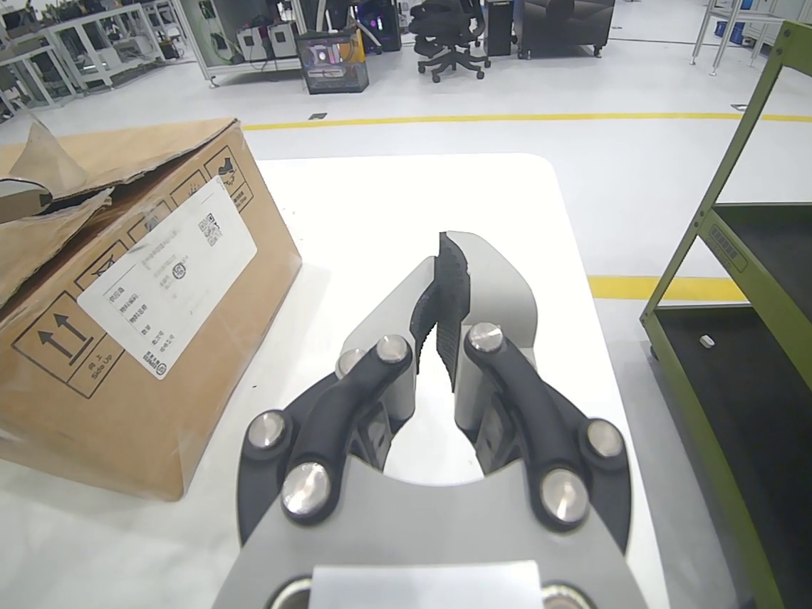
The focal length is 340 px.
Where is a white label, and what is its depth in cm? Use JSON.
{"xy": [157, 296], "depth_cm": 20.6}
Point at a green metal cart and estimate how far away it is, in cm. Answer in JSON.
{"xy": [764, 429], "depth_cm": 63.6}
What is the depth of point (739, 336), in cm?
79.6
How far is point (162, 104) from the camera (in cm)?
290.2
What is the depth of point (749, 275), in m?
0.532
